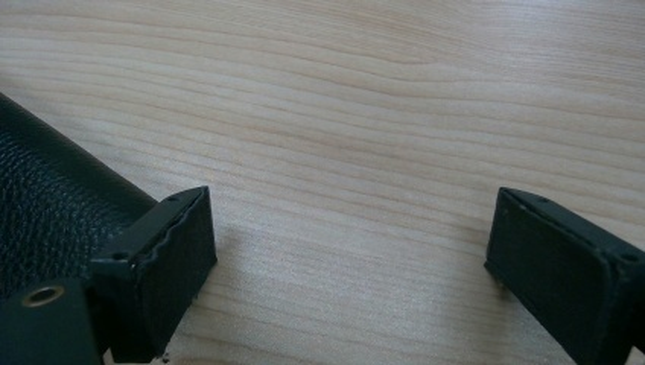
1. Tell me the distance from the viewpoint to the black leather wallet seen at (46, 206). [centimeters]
8.6 cm
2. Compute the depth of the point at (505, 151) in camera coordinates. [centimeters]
11.6 cm
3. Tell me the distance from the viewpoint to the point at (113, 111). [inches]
5.0 in
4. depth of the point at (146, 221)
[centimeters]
6.8 cm
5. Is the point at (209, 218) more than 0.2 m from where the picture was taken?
no
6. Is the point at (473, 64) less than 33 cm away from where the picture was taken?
yes
